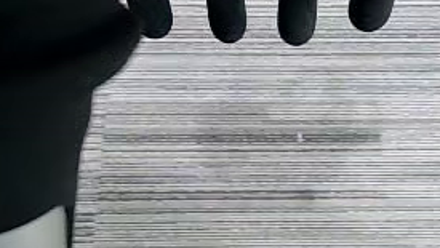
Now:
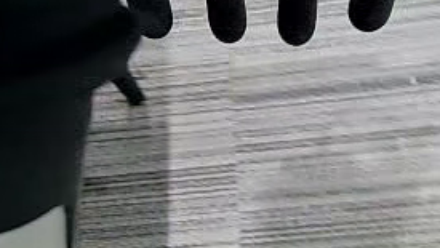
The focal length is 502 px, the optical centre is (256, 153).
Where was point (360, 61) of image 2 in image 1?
[250, 110]
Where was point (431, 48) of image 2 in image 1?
[322, 104]
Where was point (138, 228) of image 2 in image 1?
out of view
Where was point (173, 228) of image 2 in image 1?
out of view
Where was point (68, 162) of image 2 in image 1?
on the gripper
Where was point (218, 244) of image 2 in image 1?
out of view
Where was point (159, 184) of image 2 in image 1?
hidden
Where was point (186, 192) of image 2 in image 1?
hidden
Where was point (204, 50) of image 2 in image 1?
hidden
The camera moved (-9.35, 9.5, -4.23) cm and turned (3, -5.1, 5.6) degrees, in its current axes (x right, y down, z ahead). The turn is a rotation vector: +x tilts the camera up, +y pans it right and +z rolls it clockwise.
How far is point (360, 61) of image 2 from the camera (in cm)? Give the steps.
Match in image 1: (250, 110)
Lens distortion: small
Corrected for the turn = (250, 110) rotated by (-3, 5.1, -5.6) degrees = (292, 135)
Disparity in y = 135 − 61 = 74 px
Pixels from centre = 135 − 153 = -18 px
Depth = (focal length × move down − pixels from centre × move ahead) / disparity = (502 × 9.5 − (-18) × (-4.23)) / 74 = (4769 − 76.14) / 74 = 4692.86 / 74 = 63.4 cm
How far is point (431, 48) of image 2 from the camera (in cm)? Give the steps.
Match in image 1: (322, 104)
Lens distortion: small
Corrected for the turn = (322, 104) rotated by (-3, 5.1, -5.6) degrees = (364, 121)
Disparity in y = 121 − 48 = 73 px
Pixels from centre = 121 − 153 = -32 px
Depth = (focal length × move down − pixels from centre × move ahead) / disparity = (502 × 9.5 − (-32) × (-4.23)) / 73 = (4769 − 135.36) / 73 = 4633.64 / 73 = 63.5 cm
